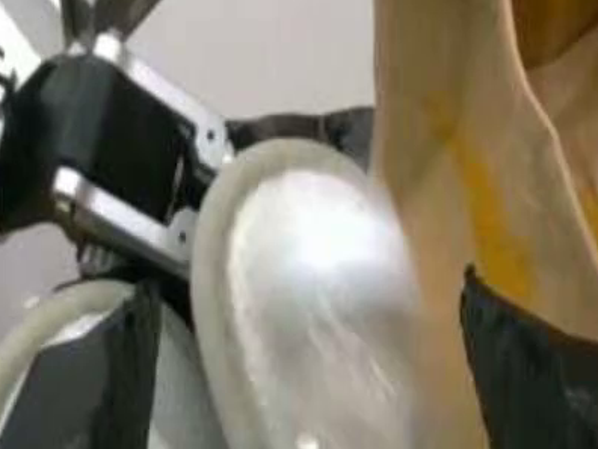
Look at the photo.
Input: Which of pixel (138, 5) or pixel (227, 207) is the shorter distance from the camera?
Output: Pixel (227, 207) is the nearer one.
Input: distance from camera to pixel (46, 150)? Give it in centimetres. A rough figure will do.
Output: 24 cm from the camera.
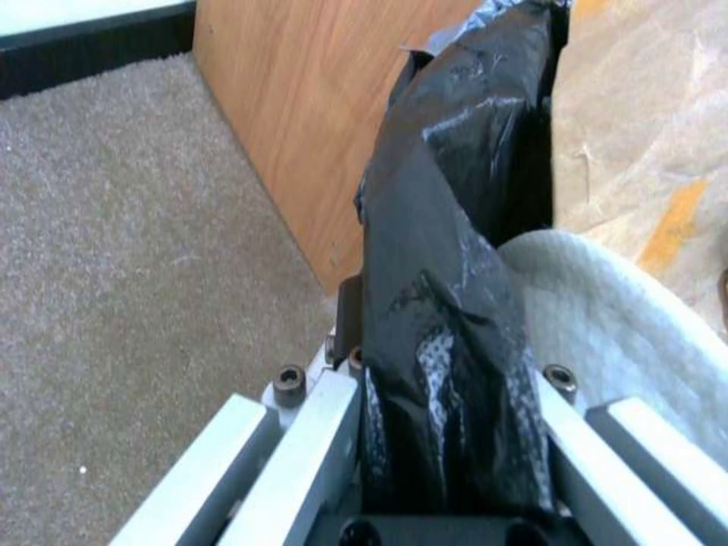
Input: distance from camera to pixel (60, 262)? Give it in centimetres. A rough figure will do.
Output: 36 cm from the camera.
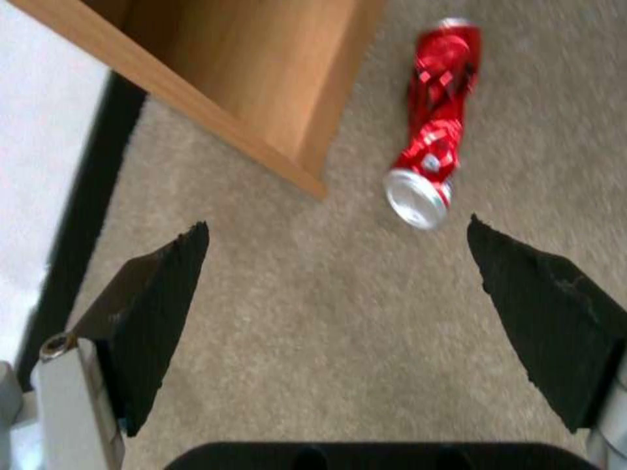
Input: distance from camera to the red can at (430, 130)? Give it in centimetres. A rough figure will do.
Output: 27 cm from the camera.
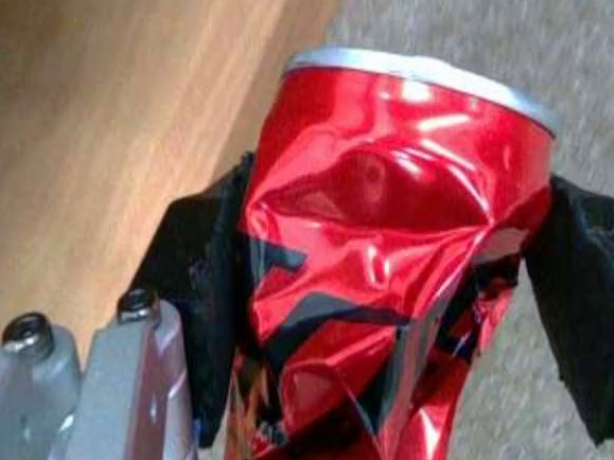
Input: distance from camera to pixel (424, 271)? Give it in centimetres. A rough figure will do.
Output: 9 cm from the camera.
